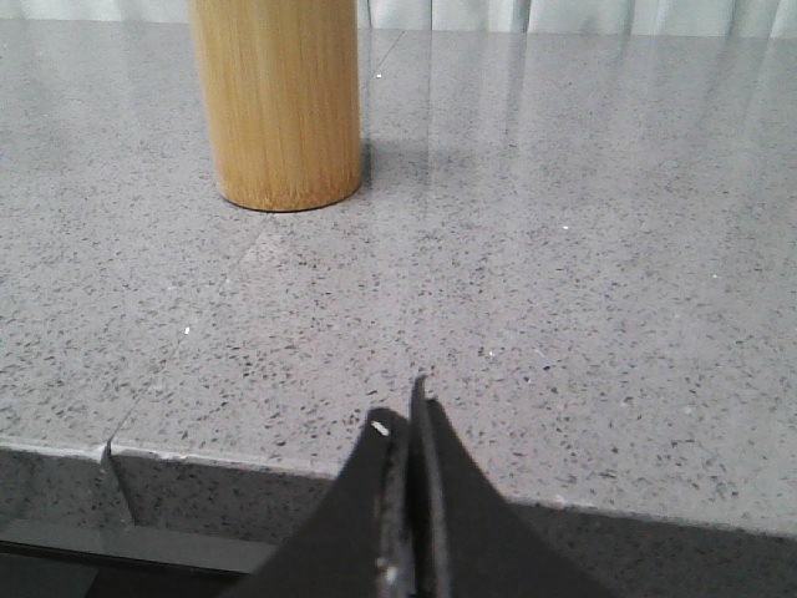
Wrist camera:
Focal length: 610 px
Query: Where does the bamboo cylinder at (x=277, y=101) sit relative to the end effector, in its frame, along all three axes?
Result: Left: 5.9 cm, up: 5.0 cm, forward: 20.0 cm
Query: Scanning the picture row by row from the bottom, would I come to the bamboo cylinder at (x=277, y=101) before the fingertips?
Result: No
